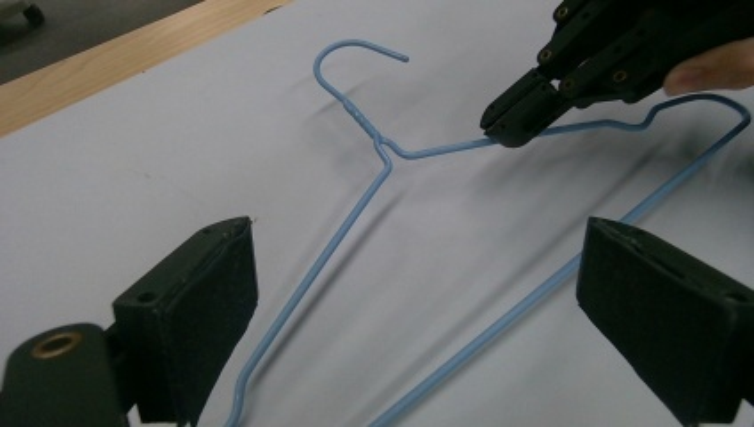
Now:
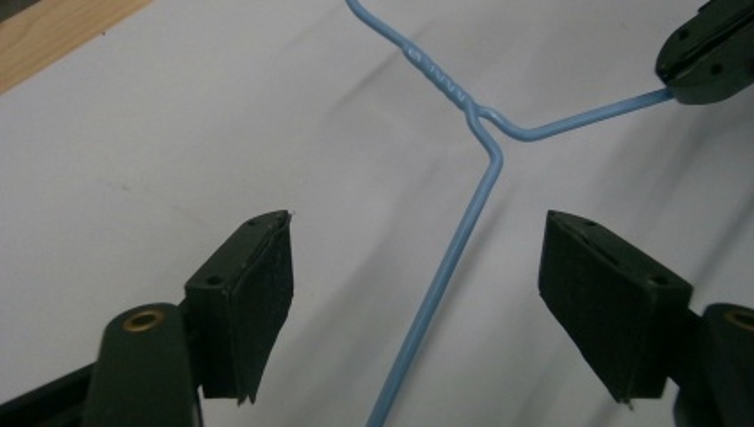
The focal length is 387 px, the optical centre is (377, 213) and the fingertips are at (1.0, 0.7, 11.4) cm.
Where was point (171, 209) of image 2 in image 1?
[179, 192]
